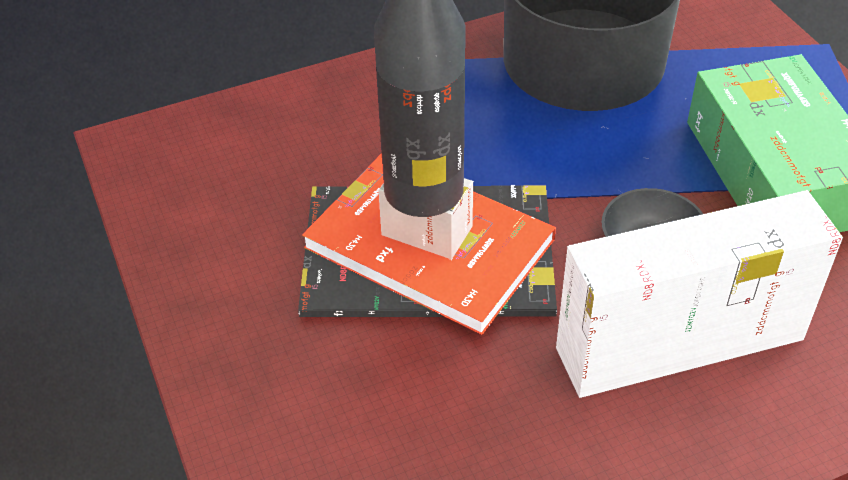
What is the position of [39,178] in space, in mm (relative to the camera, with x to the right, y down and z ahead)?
(-736, -118, 2112)

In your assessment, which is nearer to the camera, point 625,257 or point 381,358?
point 625,257

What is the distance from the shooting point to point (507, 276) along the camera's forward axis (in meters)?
1.06

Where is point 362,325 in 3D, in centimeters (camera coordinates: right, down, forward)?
(-5.9, 8.2, 106.1)

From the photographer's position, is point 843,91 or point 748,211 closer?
point 748,211

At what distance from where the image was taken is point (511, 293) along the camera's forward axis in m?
1.07

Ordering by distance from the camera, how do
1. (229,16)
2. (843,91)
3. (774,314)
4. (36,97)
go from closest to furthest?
(774,314) → (843,91) → (36,97) → (229,16)

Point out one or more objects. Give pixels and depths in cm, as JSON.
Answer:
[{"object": "box", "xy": [774, 133], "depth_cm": 112.3}]

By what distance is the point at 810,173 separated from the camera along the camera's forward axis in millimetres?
1083

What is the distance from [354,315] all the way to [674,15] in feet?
1.64

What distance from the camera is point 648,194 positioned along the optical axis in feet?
3.74

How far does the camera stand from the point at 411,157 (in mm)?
971

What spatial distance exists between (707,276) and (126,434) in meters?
1.09

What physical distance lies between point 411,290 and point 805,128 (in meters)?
0.44

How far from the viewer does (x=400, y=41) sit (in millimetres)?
886

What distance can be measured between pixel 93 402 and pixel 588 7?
3.248ft

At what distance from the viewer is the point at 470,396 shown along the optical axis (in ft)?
3.29

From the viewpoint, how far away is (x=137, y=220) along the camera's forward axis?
1162mm
